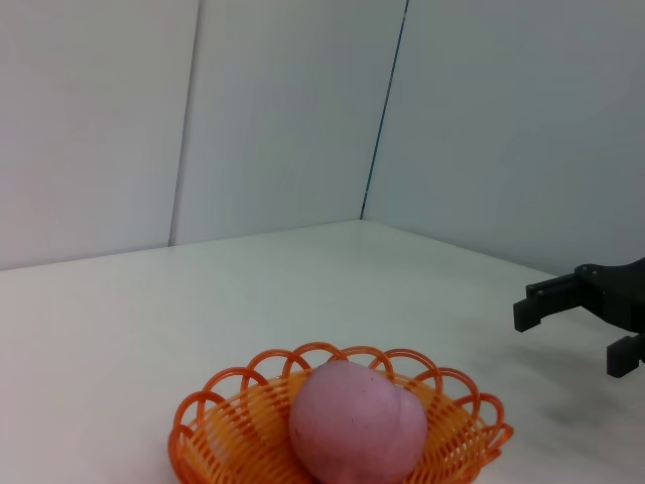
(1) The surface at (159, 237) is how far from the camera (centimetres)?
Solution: 60.7 centimetres.
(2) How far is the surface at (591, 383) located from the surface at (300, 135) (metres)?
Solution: 0.427 metres.
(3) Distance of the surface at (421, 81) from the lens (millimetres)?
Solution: 900 millimetres.
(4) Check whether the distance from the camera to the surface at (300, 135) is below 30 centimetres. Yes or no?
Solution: No.
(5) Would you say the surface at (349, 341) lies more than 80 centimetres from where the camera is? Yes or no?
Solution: No.
